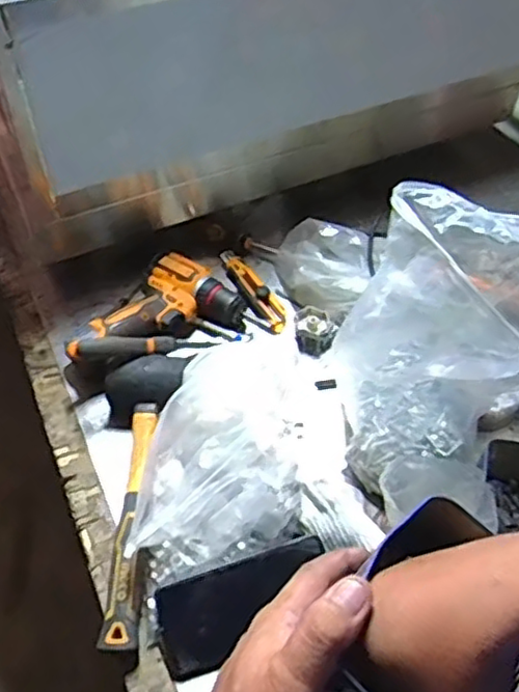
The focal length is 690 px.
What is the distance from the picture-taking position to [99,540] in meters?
0.733

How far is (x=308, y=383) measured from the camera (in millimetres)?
872

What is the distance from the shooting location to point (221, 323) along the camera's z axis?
903 millimetres

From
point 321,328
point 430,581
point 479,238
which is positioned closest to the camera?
point 430,581

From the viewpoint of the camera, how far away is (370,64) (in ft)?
4.438

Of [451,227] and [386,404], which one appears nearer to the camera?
[451,227]

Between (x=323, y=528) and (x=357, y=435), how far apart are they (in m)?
0.126

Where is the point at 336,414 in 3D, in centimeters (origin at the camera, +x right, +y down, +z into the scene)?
(9.2, 8.0, 83.8)

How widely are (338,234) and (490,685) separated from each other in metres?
0.719

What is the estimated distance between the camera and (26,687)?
1.364 meters

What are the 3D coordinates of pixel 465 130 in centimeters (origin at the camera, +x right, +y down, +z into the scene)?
(38.3, -40.2, 126.2)

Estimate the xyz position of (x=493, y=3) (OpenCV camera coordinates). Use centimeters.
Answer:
(40.1, -58.7, 114.5)

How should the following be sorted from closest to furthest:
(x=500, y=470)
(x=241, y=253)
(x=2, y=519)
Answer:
(x=500, y=470) < (x=241, y=253) < (x=2, y=519)

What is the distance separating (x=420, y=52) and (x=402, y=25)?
0.065m

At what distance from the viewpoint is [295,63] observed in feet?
4.537

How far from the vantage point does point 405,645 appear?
313 mm

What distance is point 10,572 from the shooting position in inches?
57.89

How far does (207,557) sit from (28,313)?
42.2cm

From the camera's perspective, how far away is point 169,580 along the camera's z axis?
2.283 ft

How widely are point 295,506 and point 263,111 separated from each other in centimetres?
102.7

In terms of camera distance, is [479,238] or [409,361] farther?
[409,361]

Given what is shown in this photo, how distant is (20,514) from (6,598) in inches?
6.82

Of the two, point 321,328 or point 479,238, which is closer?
point 479,238
